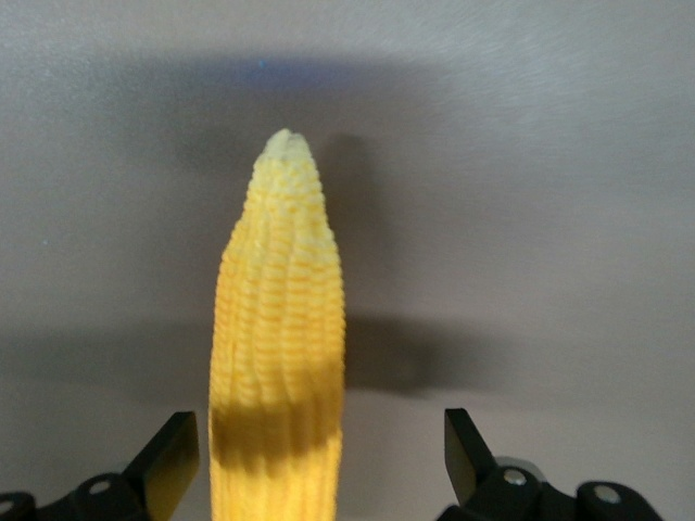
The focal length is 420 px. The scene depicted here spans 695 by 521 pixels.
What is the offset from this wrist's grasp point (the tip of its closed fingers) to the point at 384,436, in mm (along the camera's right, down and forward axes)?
(26, 19, 25)

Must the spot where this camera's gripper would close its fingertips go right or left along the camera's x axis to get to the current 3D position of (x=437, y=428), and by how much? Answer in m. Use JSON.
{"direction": "right", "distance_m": 0.049}

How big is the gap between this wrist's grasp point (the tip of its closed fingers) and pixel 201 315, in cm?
6.3

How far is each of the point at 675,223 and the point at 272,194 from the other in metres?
0.139

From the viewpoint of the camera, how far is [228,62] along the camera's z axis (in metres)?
0.137

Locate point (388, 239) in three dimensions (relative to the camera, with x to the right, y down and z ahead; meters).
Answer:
(0.014, -0.008, 0.156)

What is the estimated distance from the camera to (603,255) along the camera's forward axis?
15.2 cm

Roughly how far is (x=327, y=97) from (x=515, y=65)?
6.1 cm

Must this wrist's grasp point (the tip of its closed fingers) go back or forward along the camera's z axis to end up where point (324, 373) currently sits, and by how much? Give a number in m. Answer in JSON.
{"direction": "back", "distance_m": 0.032}

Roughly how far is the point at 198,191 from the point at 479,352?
126mm

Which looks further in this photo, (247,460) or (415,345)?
(415,345)

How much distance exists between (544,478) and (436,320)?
97 millimetres

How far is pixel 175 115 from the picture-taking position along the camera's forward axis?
0.472 feet

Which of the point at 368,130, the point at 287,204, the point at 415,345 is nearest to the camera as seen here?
the point at 287,204

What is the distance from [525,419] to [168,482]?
142mm

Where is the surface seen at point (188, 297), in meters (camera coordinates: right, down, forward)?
(-0.065, 0.014, 0.169)

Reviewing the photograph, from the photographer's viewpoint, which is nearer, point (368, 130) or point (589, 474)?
point (368, 130)

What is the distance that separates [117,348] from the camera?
18.0 centimetres

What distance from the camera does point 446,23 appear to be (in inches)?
5.09

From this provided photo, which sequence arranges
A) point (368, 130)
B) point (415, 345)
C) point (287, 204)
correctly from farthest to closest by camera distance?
point (415, 345)
point (368, 130)
point (287, 204)

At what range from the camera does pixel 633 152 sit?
0.456 feet

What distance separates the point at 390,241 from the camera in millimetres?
156

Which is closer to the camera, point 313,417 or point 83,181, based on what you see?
point 313,417

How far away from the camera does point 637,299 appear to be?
0.516 ft

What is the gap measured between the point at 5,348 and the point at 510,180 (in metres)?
0.220

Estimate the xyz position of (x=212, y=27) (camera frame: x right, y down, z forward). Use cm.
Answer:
(-4.4, -7.5, 13.4)

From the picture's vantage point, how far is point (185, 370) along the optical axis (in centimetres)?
18.2
